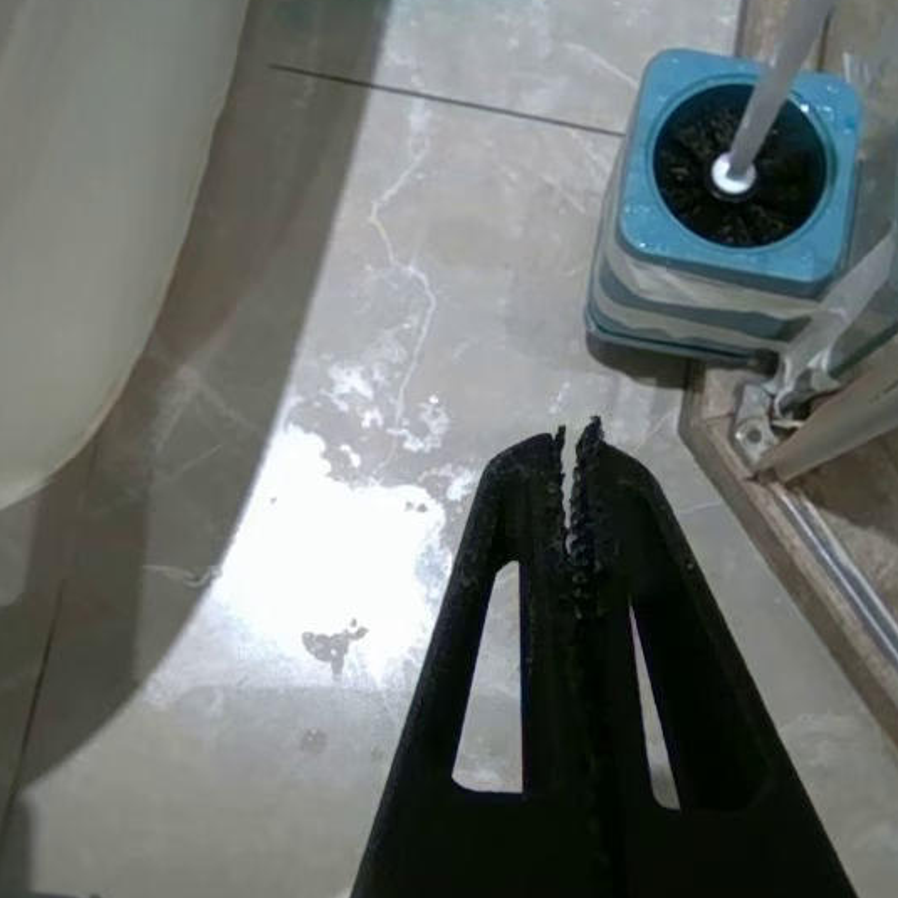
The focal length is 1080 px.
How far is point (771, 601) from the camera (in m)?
0.631
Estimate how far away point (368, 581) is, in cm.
63.2
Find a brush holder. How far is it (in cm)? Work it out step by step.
Location: (715, 262)
Endpoints: (609, 188), (848, 233)
Apparent size = √((848 - 609)² + (233 - 188)²) = 243 px
Real size ≈ 10.7 cm
Distance = focal length · real size / apparent size = 1080 · 10.7 / 243 = 47.6 cm
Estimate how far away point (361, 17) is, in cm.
66.9
